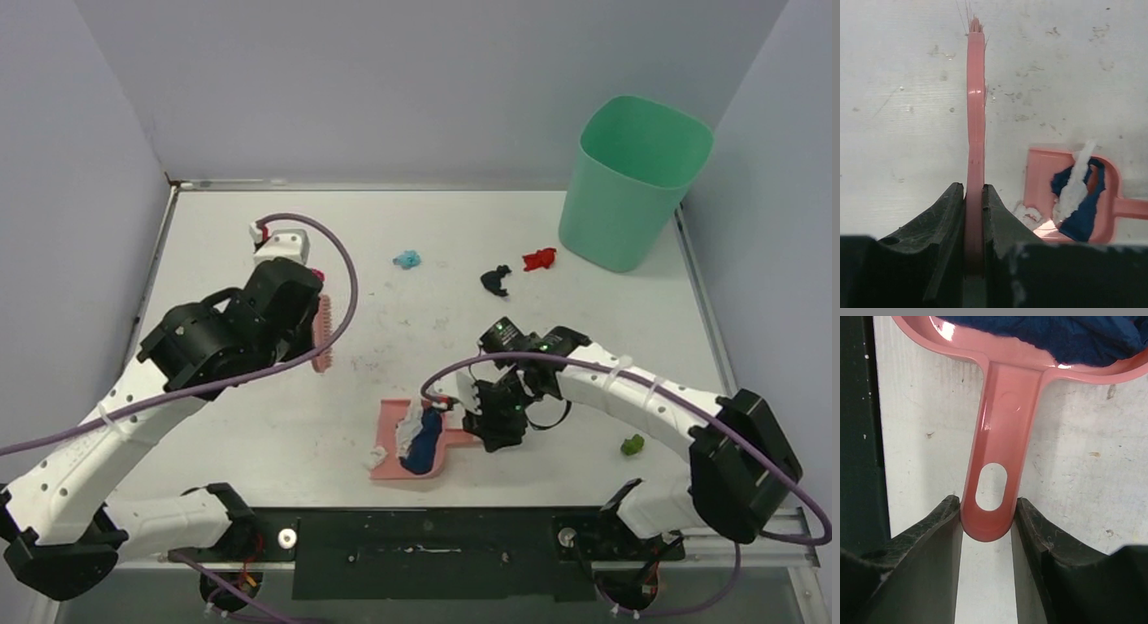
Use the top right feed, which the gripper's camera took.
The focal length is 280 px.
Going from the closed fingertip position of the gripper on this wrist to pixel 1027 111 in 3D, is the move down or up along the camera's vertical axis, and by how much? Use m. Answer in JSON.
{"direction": "up", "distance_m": 0.082}

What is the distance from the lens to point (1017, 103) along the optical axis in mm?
414

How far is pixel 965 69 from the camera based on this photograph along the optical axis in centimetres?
40.3

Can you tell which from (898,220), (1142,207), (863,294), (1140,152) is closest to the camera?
(863,294)

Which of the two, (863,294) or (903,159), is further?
(903,159)

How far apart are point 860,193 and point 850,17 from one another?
0.250 metres

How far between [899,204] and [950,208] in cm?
33.2

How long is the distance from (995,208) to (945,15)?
1.220ft

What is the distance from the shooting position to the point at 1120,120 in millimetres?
432

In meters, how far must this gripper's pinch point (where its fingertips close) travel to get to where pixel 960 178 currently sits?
0.266

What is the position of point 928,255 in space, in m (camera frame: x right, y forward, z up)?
(-0.013, 0.054, -0.020)

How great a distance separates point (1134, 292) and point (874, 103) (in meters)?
0.416

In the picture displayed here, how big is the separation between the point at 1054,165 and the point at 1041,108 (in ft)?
0.291

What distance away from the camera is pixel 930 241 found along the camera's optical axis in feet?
0.236

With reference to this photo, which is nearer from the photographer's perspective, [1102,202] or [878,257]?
[878,257]

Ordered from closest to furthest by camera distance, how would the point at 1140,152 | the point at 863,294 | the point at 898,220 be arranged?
the point at 863,294 < the point at 898,220 < the point at 1140,152

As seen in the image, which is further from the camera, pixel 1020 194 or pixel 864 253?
pixel 1020 194

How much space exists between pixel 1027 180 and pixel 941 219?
1.106 feet

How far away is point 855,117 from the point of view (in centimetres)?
39.0

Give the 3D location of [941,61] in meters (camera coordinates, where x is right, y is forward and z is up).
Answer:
(-0.076, 0.399, 0.133)

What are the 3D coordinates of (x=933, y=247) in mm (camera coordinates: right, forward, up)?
(-14, 64, -22)

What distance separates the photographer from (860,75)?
38.8cm

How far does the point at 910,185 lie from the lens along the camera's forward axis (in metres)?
0.405

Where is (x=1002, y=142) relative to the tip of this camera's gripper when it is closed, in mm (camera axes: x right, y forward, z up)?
(22, 266, 35)

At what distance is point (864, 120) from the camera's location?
0.392 metres

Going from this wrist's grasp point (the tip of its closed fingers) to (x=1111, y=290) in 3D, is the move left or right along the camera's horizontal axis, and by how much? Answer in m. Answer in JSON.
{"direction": "right", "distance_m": 0.024}

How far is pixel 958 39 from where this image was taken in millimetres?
400
